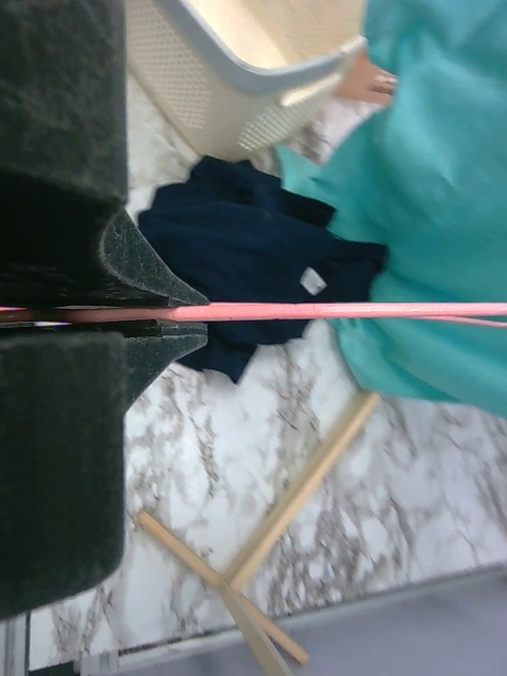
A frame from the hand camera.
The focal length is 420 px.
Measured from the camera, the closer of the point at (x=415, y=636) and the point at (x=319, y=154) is the point at (x=415, y=636).
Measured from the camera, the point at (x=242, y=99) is 0.475 m away.
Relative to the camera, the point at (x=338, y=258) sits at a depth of 0.584 m.
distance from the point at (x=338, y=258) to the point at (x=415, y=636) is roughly 0.511 m
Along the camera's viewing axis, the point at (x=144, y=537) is 0.492 m out.
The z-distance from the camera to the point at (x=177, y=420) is 0.531 m.
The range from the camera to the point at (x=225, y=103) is 0.488 m.
